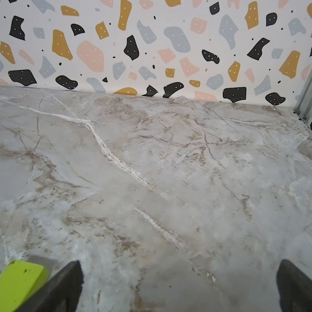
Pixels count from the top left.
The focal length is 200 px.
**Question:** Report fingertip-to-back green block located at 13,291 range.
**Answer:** I'd put it at 5.8in.

